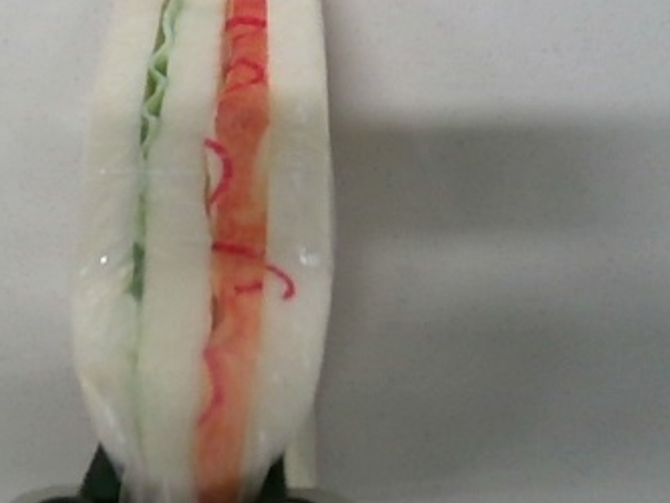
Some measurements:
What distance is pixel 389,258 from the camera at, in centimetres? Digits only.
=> 21.8
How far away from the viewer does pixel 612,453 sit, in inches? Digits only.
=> 9.5
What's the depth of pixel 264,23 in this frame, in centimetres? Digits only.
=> 16.3
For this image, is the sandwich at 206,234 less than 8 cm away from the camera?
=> No
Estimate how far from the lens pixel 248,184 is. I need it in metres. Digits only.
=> 0.139
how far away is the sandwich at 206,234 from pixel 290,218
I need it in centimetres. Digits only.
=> 1.5
